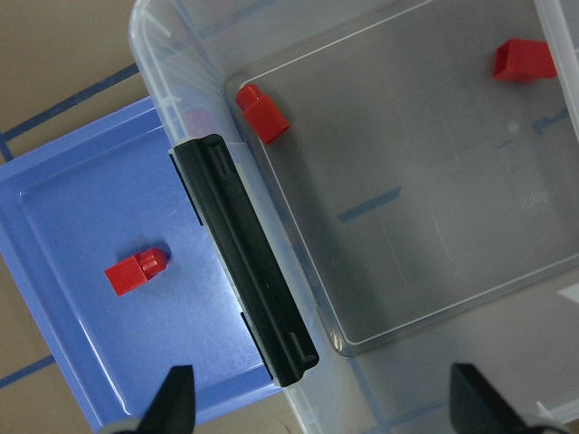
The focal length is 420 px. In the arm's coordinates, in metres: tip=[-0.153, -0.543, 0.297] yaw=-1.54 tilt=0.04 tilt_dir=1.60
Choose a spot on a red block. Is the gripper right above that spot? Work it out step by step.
Red block: pixel (523, 61)
Where the gripper would land: (313, 243)
Gap right in the picture ≈ 0.207 m
Gap up in the picture ≈ 0.184 m
Picture right, in the arm's axes = (cos(yaw), sin(yaw)) = (cos(-1.54), sin(-1.54)) = (0.031, -1.000)
Picture up, in the arm's axes = (-sin(yaw), cos(yaw)) = (1.000, 0.031)
Move = gap right × picture right + gap up × picture up = 0.207 × (0.031, -1.000) + 0.184 × (1.000, 0.031) = (0.190, -0.201) m
Goal = tip + move = (-0.153, -0.543) + (0.190, -0.201) = (0.037, -0.744) m
Length of the move = √(0.190² + (-0.201)²) = 0.277 m
Lined up (within 0.02 m)? 0.277 ≥ 0.02, so no
